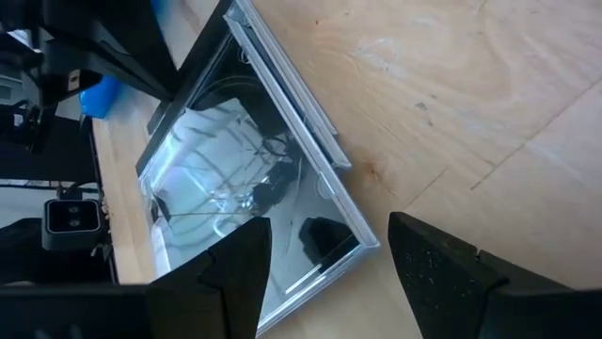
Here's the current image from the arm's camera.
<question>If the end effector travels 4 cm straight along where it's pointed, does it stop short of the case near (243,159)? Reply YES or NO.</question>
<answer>YES</answer>
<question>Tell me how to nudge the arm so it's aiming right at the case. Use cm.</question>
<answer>4.3 cm to the left, 0.4 cm up</answer>
